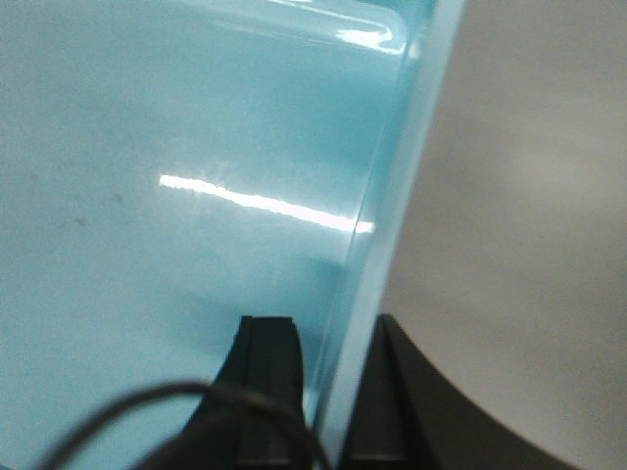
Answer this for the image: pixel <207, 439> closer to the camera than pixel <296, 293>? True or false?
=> True.
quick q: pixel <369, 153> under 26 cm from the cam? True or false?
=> True.
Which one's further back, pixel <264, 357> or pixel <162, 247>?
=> That's pixel <162, 247>.
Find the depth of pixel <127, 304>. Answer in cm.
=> Pixel <127, 304> sits about 19.6 cm away.
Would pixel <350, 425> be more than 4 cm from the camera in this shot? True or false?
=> True.
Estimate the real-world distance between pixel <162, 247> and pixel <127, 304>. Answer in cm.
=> I'd say 2.7 cm.
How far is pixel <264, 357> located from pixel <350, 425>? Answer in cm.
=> That's roughly 2.3 cm.
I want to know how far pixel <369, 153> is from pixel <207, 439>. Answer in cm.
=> Around 14.9 cm.
